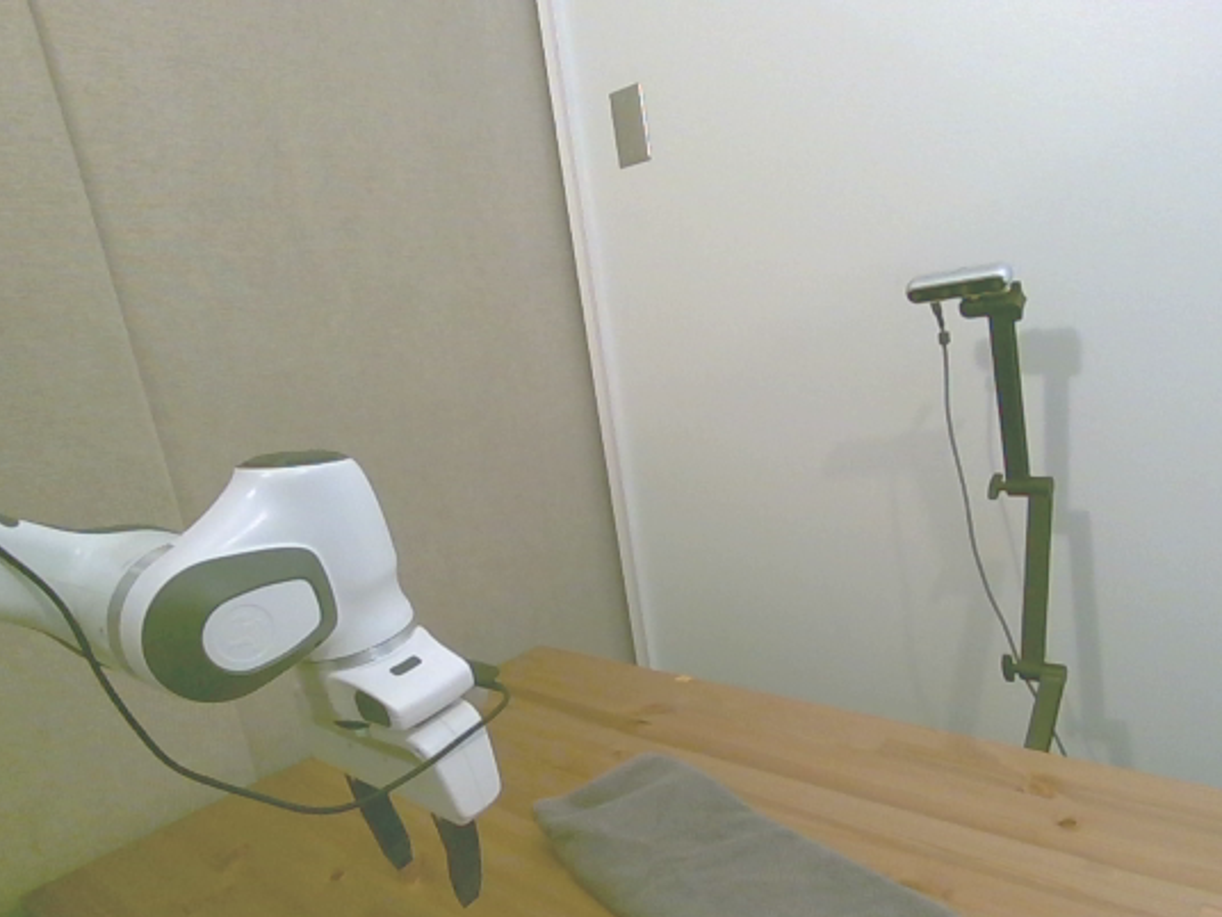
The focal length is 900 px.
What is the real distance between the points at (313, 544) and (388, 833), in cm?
27.8
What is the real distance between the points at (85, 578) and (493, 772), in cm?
28.2
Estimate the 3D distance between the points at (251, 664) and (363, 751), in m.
0.16
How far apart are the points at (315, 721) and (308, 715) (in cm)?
0.8
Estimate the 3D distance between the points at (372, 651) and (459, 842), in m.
0.16
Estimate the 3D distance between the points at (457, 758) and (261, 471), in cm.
22.1
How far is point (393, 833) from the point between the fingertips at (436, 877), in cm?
5.0
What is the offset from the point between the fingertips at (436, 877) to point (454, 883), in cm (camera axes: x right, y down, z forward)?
2.5, -1.1, -4.3
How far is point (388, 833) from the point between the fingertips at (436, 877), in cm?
5.2
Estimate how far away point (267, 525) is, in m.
0.55
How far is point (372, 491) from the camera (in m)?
0.61
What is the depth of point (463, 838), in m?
0.66
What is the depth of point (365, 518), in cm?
59.2
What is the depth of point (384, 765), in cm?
64.9
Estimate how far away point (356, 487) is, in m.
0.59
